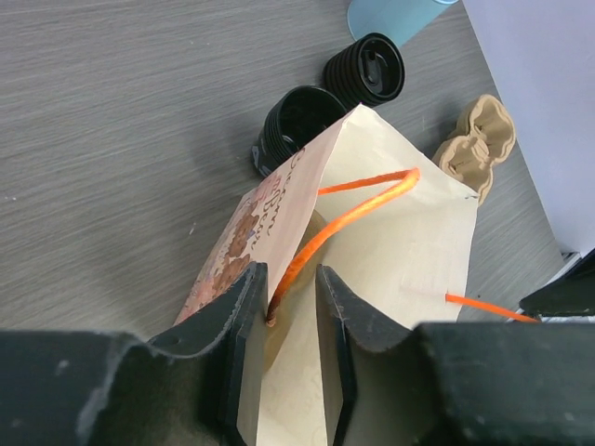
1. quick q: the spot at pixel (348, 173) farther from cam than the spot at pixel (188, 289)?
No
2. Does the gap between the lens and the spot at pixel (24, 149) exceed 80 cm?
No
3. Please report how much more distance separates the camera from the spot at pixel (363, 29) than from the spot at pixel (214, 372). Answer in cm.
51.2
